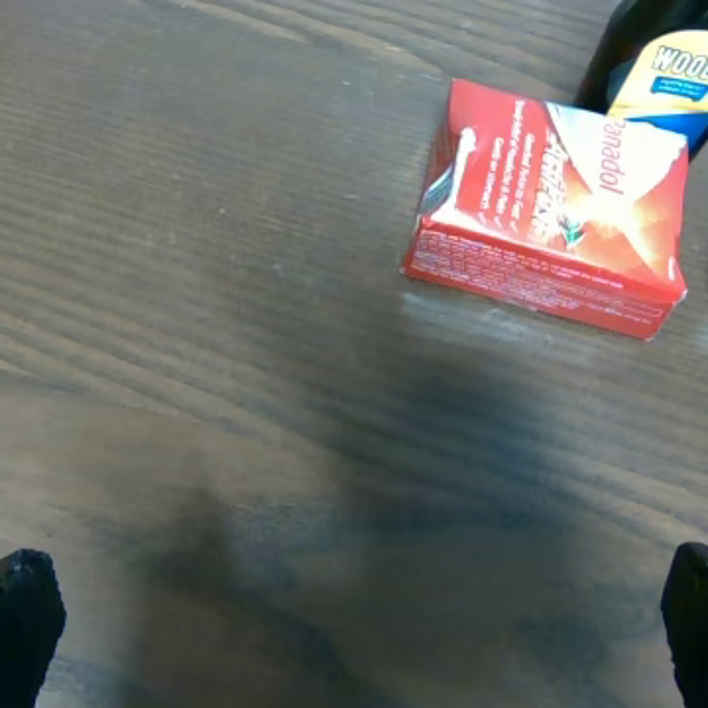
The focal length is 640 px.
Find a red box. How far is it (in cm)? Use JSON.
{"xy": [549, 215], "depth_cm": 20.0}
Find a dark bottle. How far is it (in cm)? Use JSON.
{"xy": [685, 48], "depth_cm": 20.1}
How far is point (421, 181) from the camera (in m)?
0.25
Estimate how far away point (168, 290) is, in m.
0.21
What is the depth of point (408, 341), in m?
0.21
